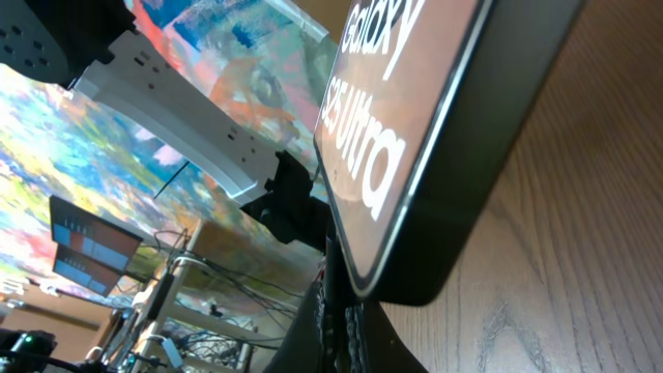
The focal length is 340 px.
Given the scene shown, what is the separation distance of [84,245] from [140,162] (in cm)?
55.8

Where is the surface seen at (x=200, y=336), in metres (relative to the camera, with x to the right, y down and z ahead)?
(-1.040, 1.231, 2.715)

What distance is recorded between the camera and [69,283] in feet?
8.56

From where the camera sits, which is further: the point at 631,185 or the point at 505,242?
the point at 505,242

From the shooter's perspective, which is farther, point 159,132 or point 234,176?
point 234,176

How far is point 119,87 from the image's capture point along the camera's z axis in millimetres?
282

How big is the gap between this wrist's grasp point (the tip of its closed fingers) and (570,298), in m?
0.22

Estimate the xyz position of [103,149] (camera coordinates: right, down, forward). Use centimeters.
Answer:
(-90.3, -14.1, 133.5)

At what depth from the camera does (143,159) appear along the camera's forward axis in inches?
52.98

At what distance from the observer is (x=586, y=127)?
0.919 feet

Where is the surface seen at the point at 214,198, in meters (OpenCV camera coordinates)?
(-0.497, 0.060, 1.472)

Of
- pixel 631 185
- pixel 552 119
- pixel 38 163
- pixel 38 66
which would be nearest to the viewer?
pixel 631 185

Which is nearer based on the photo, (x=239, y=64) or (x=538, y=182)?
(x=538, y=182)

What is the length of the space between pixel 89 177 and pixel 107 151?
258 mm

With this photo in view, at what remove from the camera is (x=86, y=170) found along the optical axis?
145.3 centimetres

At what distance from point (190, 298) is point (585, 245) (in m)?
2.68

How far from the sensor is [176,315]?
4.818ft

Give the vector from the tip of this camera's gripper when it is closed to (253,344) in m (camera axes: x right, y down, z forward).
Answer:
(-0.336, 0.680, 1.403)

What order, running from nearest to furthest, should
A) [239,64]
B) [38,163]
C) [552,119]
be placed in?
1. [552,119]
2. [239,64]
3. [38,163]

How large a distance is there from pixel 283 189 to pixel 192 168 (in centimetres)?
106.8

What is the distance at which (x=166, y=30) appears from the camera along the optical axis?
90.9 cm

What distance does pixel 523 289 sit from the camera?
25.9cm

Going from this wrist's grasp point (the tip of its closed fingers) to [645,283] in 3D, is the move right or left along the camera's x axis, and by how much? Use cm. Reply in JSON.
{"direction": "right", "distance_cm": 19.3}

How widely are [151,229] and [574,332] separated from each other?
1.89 metres

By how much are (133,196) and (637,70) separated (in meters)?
1.74

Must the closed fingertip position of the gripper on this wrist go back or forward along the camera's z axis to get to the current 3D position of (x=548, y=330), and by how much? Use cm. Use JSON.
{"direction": "forward", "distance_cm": 13.7}

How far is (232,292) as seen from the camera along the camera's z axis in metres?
2.23
